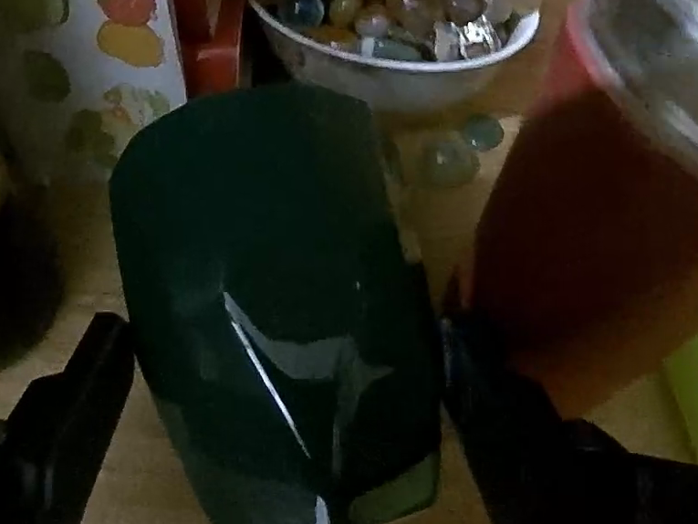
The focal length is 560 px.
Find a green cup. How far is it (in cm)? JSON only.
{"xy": [277, 306], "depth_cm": 9.5}
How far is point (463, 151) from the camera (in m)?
0.203
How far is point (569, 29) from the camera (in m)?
0.080
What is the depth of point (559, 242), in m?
0.087
